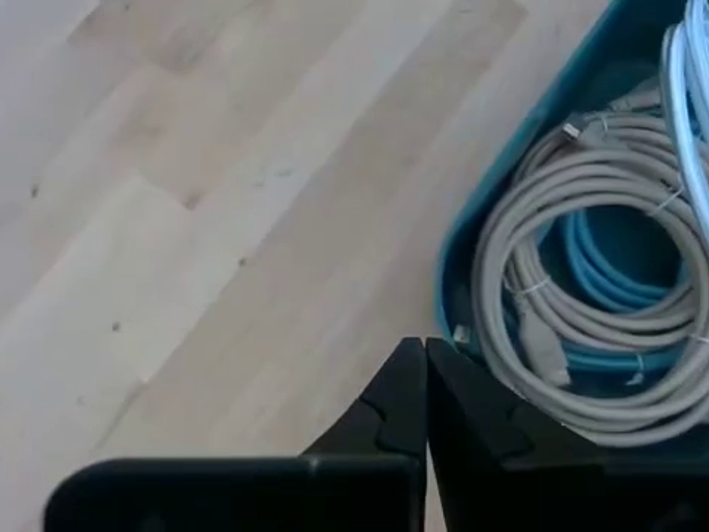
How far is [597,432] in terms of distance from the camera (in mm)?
241

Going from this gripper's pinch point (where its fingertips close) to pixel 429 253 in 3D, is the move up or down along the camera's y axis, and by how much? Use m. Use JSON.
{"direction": "up", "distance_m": 0.028}

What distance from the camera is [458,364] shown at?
0.09 meters

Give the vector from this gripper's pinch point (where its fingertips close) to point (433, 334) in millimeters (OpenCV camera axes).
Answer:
(34, 22, 186)

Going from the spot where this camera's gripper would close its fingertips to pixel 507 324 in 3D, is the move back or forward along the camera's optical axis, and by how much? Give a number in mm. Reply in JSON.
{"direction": "forward", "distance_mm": 156}

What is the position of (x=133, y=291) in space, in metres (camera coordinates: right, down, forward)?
(-0.137, 0.016, 0.302)

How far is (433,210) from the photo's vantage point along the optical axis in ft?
1.01

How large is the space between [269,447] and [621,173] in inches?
9.67

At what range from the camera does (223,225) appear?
0.31 metres

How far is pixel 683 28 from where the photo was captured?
0.21m

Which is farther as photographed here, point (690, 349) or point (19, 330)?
point (19, 330)

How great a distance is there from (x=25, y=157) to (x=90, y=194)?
0.05 metres

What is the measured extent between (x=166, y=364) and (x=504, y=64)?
0.971 feet

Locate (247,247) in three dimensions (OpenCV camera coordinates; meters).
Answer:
(-0.067, -0.012, 0.306)

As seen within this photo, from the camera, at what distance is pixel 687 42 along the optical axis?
0.21m

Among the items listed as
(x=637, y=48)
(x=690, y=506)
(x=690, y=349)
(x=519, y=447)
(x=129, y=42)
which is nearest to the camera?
(x=690, y=506)

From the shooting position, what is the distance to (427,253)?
30.4 cm

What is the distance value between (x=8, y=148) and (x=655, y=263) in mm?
417

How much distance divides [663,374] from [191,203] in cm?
29.6

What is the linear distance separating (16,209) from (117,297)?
0.09 m

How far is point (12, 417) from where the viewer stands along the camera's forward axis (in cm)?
29.0

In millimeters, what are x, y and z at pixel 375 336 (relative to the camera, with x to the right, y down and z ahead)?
(14, 44, 296)

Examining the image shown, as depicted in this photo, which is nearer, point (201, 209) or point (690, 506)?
point (690, 506)

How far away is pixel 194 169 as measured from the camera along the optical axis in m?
0.31

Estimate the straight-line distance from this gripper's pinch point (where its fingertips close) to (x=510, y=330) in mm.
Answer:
173

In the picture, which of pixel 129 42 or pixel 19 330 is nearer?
pixel 19 330

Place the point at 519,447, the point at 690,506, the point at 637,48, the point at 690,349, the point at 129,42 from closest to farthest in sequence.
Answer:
the point at 690,506 < the point at 519,447 < the point at 690,349 < the point at 637,48 < the point at 129,42
